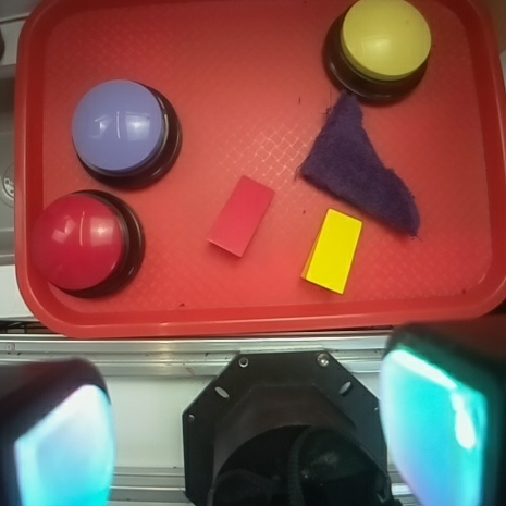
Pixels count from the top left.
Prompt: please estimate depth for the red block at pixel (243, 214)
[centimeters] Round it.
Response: About 28 centimeters.

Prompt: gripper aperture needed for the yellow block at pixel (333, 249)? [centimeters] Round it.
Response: About 3 centimeters.

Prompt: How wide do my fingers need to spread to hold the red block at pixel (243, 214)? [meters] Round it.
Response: About 0.03 meters.

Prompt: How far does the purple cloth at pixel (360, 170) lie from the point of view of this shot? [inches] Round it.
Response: About 11 inches.

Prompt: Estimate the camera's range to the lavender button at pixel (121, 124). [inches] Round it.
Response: About 10 inches.

